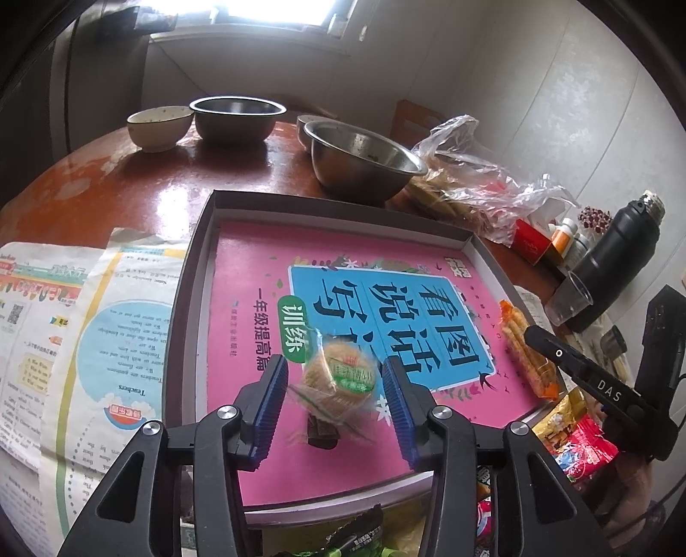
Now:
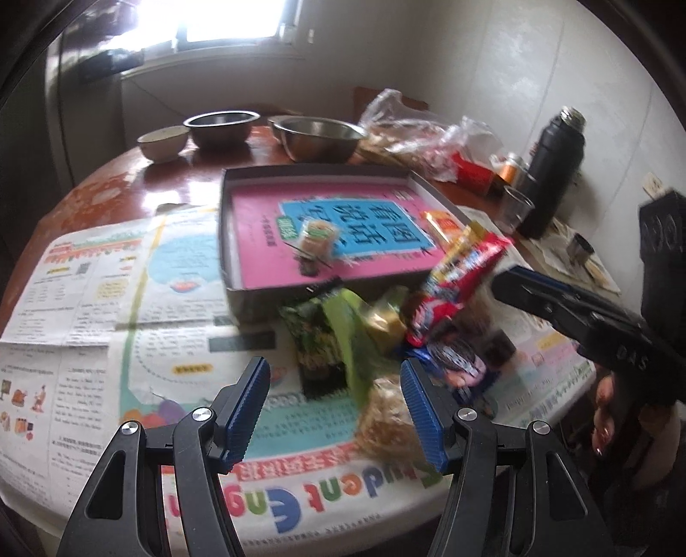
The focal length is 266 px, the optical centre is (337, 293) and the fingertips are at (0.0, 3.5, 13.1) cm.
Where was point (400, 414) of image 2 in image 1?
out of view
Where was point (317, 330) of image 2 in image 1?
out of view
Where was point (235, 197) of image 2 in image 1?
[223, 239]
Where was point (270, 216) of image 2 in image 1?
[271, 293]
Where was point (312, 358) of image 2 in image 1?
out of view
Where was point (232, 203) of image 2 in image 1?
[216, 251]
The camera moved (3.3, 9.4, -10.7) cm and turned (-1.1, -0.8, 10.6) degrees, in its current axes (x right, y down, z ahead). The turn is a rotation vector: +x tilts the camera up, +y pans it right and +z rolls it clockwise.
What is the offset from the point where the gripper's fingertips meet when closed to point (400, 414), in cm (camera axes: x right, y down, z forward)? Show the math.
In image 1: out of view, so can't triangulate
Depth by eye ≈ 14.6 cm
Right of the camera ≈ 3.8 cm
Down from the camera ≈ 7.3 cm
Offset = (right, down, depth) - fingertips = (3.8, 7.3, 14.6) - (0.0, 3.5, 13.1) = (3.8, 3.8, 1.5) cm
Between the fingers? no
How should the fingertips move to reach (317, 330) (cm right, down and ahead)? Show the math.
In image 1: out of view, so can't triangulate
Depth by eye ≈ 17.0 cm
Right of the camera = (x - centre x) · depth / focal length = (317 - 337) · 17.0 / 266 = -1.3 cm
Down from the camera = (y - centre y) · depth / focal length = (330 - 293) · 17.0 / 266 = 2.4 cm
Offset = (right, down, depth) - fingertips = (-1.3, 2.4, 17.0) - (0.0, 3.5, 13.1) = (-1.3, -1.1, 3.9) cm
Between the fingers? no
